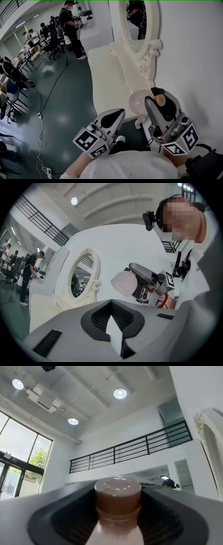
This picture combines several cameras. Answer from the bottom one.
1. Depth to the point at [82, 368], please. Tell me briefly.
I'd estimate 4.26 m.
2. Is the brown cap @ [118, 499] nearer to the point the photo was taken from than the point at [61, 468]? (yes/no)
Yes.
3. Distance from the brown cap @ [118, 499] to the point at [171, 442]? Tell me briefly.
Roughly 4.38 m.
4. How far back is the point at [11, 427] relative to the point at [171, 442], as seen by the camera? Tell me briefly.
Just about 0.86 m.
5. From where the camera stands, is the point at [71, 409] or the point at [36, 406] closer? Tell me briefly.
The point at [36, 406] is in front.
